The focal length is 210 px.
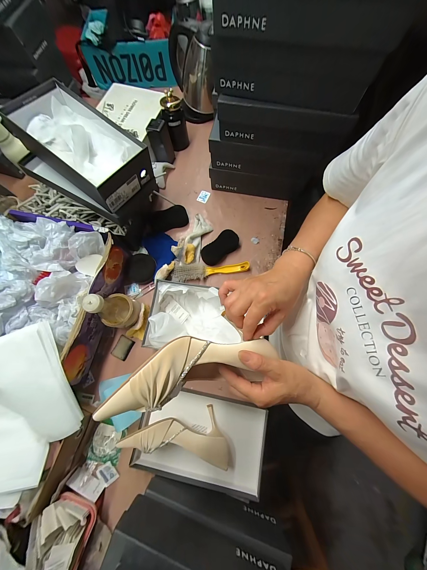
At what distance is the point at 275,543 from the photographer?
397 mm

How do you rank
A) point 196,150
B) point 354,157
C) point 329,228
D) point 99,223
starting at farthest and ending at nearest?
point 196,150 → point 99,223 → point 329,228 → point 354,157

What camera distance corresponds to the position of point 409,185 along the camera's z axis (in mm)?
183

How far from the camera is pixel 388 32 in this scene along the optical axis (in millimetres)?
310

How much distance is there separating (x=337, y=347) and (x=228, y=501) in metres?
0.465

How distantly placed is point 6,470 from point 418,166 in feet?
2.469

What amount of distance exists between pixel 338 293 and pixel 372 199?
107mm

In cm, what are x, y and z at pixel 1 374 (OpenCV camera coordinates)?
(-41.2, 17.4, 40.1)

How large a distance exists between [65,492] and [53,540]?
72 millimetres

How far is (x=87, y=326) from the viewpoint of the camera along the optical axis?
0.513m

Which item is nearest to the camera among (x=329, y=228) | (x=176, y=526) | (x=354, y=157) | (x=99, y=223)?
(x=354, y=157)

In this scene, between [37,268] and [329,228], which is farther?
[37,268]

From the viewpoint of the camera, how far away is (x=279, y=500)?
101.5 centimetres

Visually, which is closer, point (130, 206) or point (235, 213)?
point (130, 206)

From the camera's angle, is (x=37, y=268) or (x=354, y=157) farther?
(x=37, y=268)

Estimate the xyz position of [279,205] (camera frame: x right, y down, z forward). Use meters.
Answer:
(0.222, -0.268, 0.693)

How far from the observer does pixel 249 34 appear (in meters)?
0.349

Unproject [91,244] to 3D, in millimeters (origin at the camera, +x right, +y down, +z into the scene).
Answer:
(-307, -102, 517)

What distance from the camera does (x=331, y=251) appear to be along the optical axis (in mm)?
255

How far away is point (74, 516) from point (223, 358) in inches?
20.04

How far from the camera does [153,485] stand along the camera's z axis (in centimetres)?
43.8

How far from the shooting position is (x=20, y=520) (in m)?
0.400

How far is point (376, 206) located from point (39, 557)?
796 mm
